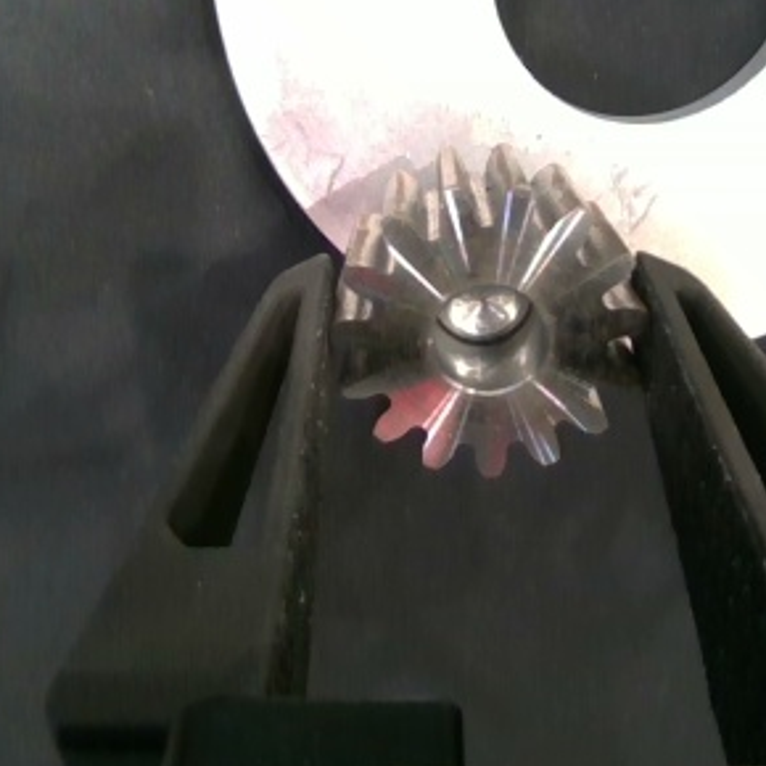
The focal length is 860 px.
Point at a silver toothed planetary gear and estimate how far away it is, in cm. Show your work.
Location: (489, 310)
Opposite edges: (345, 265), (614, 359)
Size in pixels = sqrt((614 - 345)^2 + (359 - 265)^2) = 285 px
True size: about 3.9 cm
Distance = focal length * true size / size in pixels = 860 * 3.9 / 285 = 11.8 cm
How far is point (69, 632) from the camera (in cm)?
19.3
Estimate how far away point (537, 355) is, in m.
0.12
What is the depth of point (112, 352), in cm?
16.6
